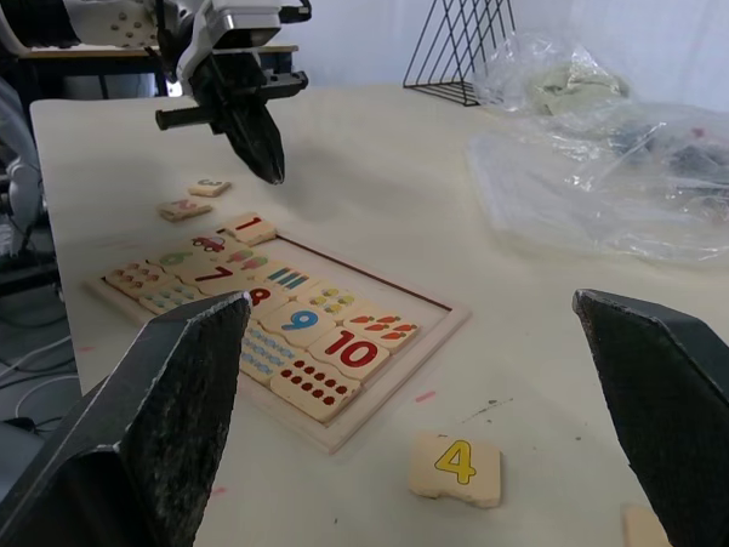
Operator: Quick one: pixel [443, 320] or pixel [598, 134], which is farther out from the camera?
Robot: Pixel [598, 134]
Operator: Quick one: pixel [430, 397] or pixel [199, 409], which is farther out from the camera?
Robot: Pixel [430, 397]
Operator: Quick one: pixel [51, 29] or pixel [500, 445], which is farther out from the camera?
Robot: Pixel [51, 29]
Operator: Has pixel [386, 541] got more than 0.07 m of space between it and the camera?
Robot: Yep
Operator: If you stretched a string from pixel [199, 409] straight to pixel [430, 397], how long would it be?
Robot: 0.162 m
